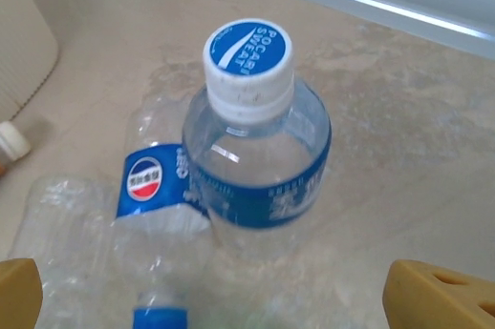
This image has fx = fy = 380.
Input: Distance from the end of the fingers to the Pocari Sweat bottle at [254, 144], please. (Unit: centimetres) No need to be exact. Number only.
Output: 6
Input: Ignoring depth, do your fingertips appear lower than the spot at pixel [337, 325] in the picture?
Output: no
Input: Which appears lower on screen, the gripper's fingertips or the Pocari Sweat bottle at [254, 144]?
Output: the gripper's fingertips
